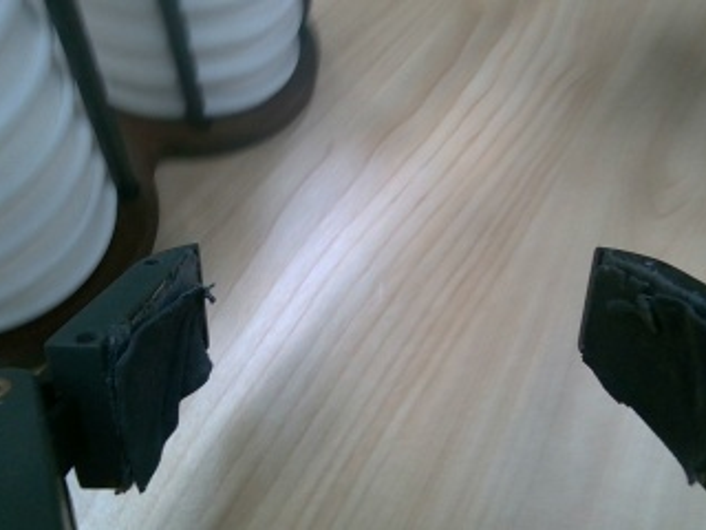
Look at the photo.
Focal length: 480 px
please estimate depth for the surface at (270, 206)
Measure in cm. 17.8 cm.
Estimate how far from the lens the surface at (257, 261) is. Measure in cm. 16.7 cm.
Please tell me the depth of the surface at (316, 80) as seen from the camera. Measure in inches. 8.3 in.
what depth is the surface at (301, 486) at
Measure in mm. 136 mm.
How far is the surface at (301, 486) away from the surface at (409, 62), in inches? 7.3 in.
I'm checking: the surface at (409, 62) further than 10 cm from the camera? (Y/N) Y.
